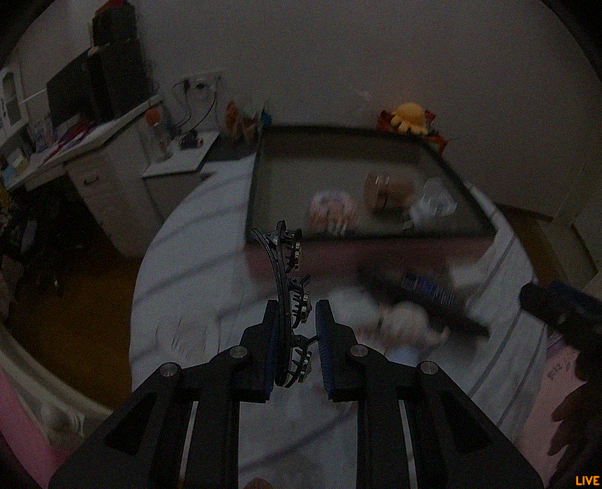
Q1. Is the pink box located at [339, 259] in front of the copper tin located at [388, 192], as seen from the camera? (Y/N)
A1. Y

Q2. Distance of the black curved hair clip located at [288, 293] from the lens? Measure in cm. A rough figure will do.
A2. 12

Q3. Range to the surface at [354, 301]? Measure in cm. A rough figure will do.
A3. 19

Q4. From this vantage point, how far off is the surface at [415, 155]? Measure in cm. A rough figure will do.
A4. 36

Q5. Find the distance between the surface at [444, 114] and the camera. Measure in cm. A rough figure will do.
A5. 94

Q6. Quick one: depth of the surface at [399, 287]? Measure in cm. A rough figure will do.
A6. 18

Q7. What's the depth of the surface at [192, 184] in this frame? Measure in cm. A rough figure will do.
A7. 92

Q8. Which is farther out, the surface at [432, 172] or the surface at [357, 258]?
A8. surface at [432, 172]

